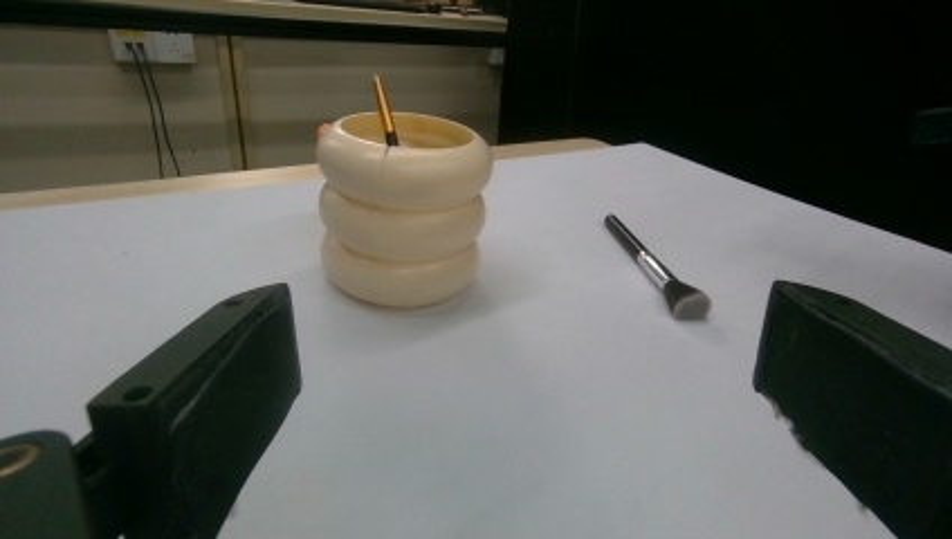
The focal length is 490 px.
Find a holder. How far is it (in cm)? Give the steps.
Location: (405, 207)
Edge pixels: (319, 209), (483, 209)
Span in the image = 483 - 319 = 164 px
Actual span ≈ 9.6 cm
Depth = focal length * actual span / span in the image = 490 * 9.6 / 164 = 28.7 cm
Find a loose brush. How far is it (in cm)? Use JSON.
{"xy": [654, 266], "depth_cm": 36.9}
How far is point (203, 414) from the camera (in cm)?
6.2
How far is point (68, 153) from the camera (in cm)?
115.9
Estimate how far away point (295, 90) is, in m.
1.46
